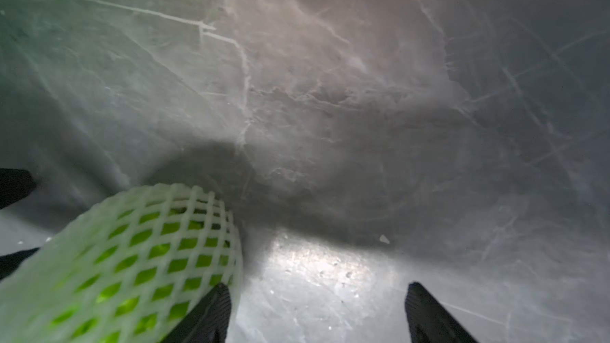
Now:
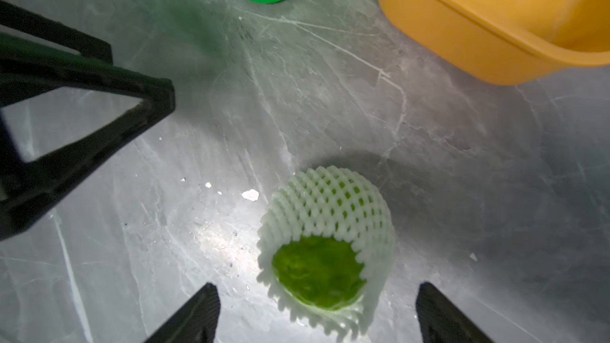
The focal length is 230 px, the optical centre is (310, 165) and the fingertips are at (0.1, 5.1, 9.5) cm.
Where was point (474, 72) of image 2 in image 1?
out of view
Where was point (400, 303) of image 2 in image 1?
[307, 318]
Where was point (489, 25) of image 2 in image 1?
out of view
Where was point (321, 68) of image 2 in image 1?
[124, 47]
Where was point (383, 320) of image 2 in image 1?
[293, 341]
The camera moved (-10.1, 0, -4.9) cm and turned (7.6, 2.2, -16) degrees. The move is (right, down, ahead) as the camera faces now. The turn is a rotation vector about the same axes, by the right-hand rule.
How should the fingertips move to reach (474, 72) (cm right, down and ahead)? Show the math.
Match in image 1: out of view, so can't triangulate
Estimated depth ≈ 16.4 cm
Right of the camera ≈ 11.7 cm
Down from the camera ≈ -6.2 cm
Offset = (right, down, depth) − fingertips = (11.7, -6.2, 16.4) − (0.1, 5.1, 9.5) = (11.6, -11.3, 6.9) cm
Would the fingertips close on that exact spot? no
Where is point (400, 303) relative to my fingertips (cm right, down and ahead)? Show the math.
Match in image 1: (307, 318)
Lens distortion: small
Without the rotation = (307, 318) rotated by (-7.6, -2.2, 16) degrees = (246, 358)
Disparity in x = 246 − 400 = -154 px
Pixels from centre = 246 − 310 = -64 px
Depth = (focal length × move right − pixels from centre × move ahead) ÷ disparity = (230 × (-10.1) − (-64) × (-4.9)) ÷ (-154) = (-2323 − 313.6) ÷ (-154) = -2636.6 ÷ (-154) = 17.1 cm
Right of the camera ≈ 6.6 cm
Down from the camera ≈ 9.6 cm
Offset = (right, down, depth) − fingertips = (6.6, 9.6, 17.1) − (0.1, 5.1, 9.5) = (6.5, 4.5, 7.6) cm
Would the fingertips close on that exact spot? no
